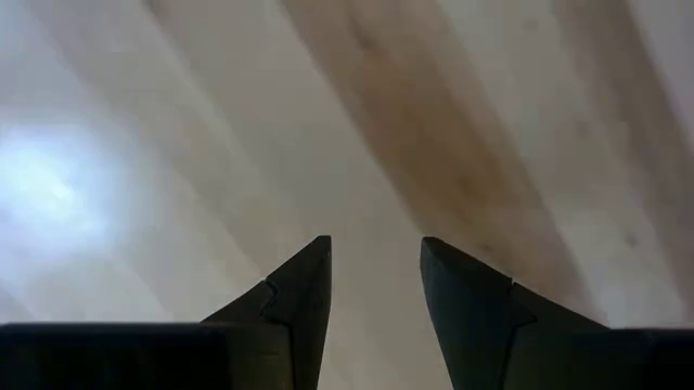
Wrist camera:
larger camera distance the spot at pixel x=85, y=70 or the spot at pixel x=566, y=178 = The spot at pixel x=85, y=70
the spot at pixel x=376, y=179 depth value = 13.4 centimetres
true distance the spot at pixel x=85, y=70 to the spot at pixel x=670, y=278 = 23.9 centimetres
viewer distance to the spot at pixel x=16, y=169 = 16.9 centimetres
line length the spot at pixel x=628, y=241 to the spot at pixel x=75, y=107 = 22.6 centimetres
depth at the spot at pixel x=670, y=278 = 12.3 centimetres
the spot at pixel x=75, y=107 observed depth = 15.1 centimetres
estimated depth of the spot at pixel x=628, y=241 = 12.2 centimetres
